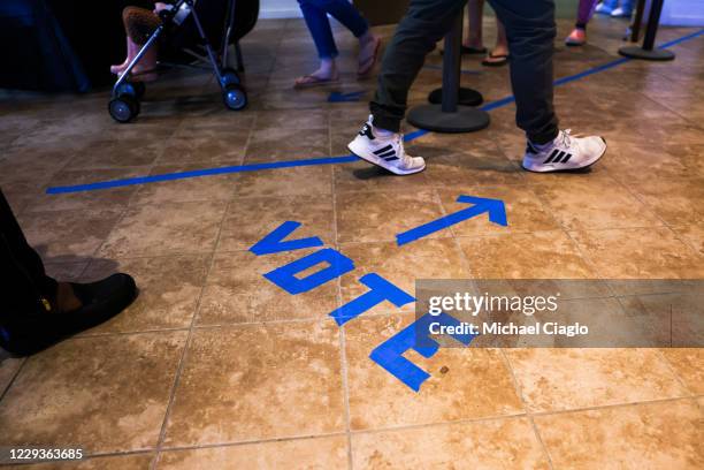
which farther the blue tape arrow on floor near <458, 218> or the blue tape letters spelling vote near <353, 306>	The blue tape arrow on floor.
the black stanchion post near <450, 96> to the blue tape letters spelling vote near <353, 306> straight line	1.39 meters.
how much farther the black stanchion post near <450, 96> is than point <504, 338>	1.19 meters.
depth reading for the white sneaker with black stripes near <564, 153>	2.32 meters.
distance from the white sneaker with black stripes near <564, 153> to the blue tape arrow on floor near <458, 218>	0.49 meters.
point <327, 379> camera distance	1.61 meters.
